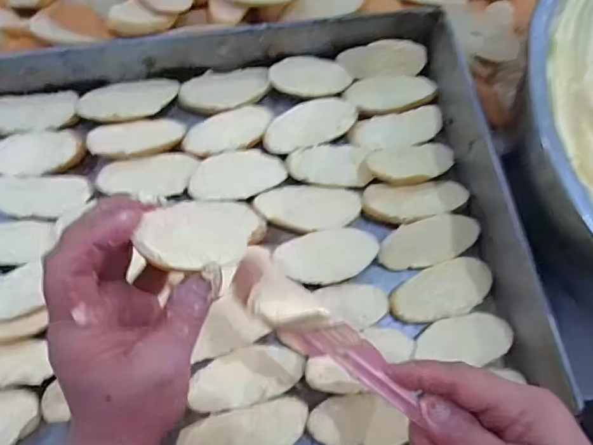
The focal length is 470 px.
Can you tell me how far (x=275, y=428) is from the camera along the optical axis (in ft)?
1.171

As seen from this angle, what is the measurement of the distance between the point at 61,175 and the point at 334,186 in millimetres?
242

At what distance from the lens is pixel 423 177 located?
0.418m

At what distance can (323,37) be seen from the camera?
439mm

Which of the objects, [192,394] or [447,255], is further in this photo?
[447,255]

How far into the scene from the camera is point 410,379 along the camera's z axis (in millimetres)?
250

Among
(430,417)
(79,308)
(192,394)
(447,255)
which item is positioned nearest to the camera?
(79,308)

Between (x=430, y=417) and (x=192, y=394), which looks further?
(x=192, y=394)

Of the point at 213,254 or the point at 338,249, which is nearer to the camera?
the point at 213,254

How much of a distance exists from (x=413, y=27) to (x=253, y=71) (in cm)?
15.7

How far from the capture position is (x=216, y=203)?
1.340 ft

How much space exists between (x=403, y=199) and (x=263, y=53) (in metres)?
0.191

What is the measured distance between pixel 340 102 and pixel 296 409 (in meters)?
0.270

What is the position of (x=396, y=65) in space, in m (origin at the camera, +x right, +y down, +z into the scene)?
(0.098, -0.153, 0.464)

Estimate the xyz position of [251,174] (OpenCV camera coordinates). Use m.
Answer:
(-0.040, -0.042, 0.418)

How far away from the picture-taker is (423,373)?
247 mm

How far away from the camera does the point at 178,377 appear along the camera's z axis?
22.4 centimetres

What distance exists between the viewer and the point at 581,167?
318 mm

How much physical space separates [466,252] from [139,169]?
0.295 meters

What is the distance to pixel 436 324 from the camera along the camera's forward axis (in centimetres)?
39.1

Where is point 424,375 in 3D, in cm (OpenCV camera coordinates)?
(6.7, 8.0, 24.7)

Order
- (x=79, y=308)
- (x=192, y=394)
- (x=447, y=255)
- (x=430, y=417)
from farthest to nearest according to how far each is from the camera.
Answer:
(x=447, y=255) > (x=192, y=394) > (x=430, y=417) > (x=79, y=308)

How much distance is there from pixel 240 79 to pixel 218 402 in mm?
291
